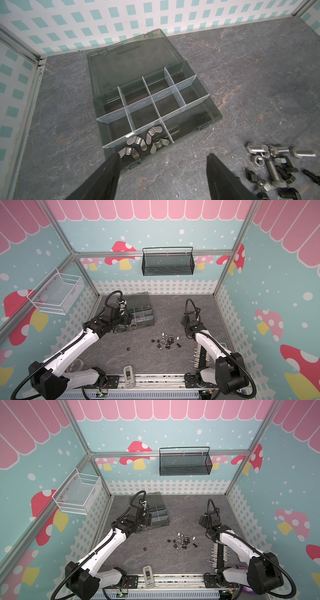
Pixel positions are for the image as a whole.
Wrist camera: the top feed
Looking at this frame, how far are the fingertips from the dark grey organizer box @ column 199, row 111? 10.7 inches from the fingertips.
